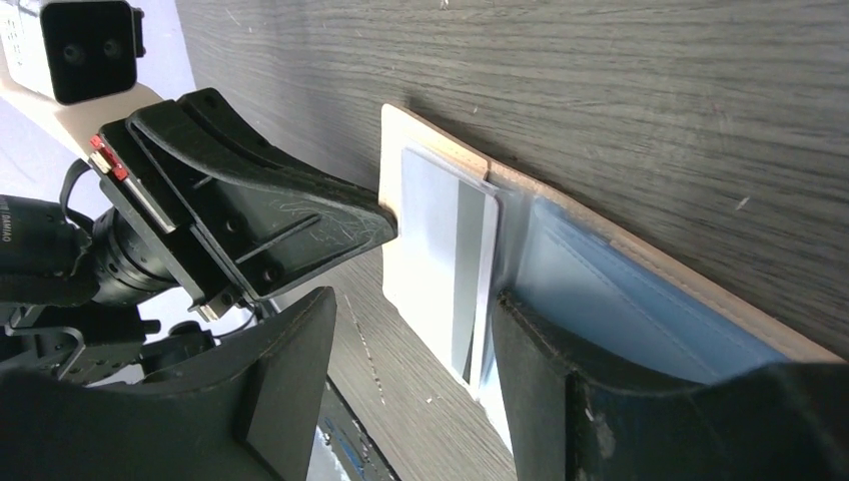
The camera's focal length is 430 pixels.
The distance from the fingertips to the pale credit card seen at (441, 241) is 0.029 m.
